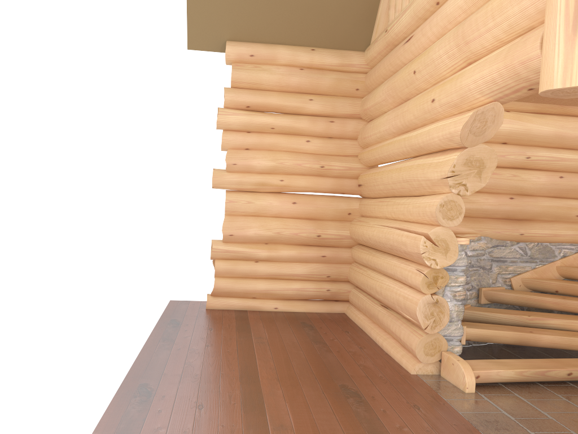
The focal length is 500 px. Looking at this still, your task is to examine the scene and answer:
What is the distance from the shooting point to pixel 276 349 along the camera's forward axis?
6.13 m

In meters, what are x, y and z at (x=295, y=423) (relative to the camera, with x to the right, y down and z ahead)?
(0.05, 1.68, 4.07)

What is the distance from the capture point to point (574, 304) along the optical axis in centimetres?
627

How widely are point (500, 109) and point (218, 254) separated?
511 cm

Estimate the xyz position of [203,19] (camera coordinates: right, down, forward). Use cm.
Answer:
(-135, -310, 787)

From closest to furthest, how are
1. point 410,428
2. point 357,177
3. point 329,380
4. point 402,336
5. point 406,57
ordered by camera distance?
point 410,428 < point 329,380 < point 402,336 < point 406,57 < point 357,177

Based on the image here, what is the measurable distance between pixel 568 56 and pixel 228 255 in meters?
6.02

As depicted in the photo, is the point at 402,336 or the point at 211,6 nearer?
the point at 402,336

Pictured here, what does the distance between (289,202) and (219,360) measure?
11.1 feet

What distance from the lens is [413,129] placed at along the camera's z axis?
243 inches

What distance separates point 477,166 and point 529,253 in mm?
2631

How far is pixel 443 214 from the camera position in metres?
5.28

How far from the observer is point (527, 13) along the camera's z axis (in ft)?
12.3

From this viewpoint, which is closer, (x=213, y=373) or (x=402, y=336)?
(x=213, y=373)

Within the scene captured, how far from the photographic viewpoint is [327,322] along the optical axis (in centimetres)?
771

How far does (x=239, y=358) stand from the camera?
5.70 m

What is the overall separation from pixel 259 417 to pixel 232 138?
16.4 feet

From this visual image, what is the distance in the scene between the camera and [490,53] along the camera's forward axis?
14.1ft

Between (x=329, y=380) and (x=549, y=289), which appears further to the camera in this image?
(x=549, y=289)

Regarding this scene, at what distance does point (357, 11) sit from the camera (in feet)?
26.0

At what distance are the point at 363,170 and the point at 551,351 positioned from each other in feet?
12.5

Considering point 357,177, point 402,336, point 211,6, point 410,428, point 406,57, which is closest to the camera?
point 410,428

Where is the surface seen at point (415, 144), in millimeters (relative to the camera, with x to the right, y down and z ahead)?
(1477, -843, 5860)
